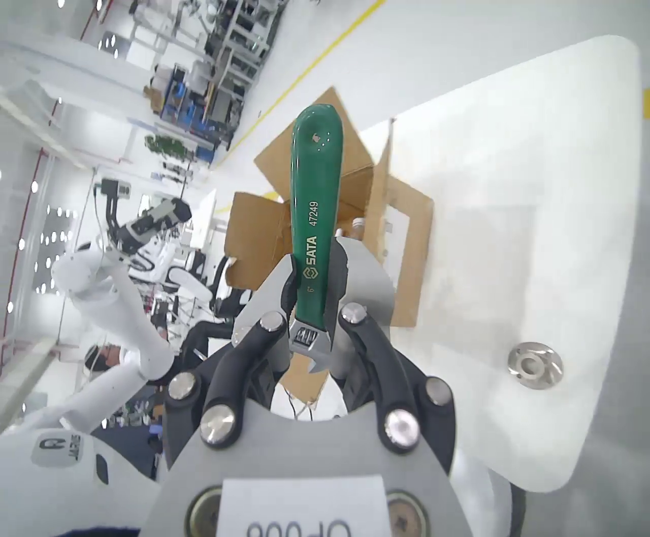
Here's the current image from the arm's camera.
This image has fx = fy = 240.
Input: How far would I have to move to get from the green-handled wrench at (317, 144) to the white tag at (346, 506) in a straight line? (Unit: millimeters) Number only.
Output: 106
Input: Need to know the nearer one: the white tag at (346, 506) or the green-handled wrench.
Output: white tag
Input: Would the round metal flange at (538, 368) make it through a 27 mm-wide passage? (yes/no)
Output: no
